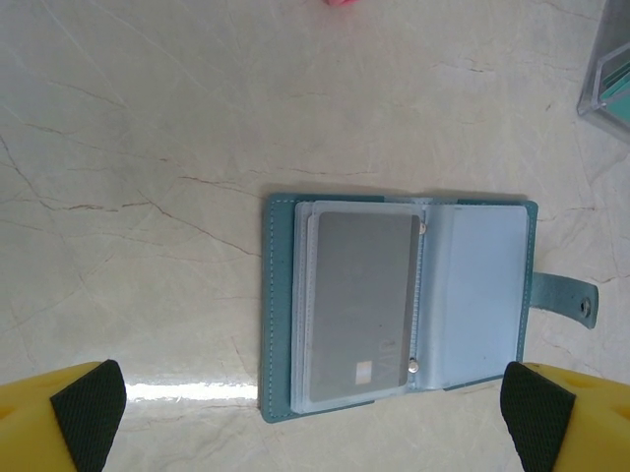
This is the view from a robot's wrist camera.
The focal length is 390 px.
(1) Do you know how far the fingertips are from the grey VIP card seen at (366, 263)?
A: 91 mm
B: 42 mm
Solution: A: 91 mm
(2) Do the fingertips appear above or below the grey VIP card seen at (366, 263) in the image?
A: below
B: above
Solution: A: below
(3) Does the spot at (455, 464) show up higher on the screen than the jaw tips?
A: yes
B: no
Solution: B: no
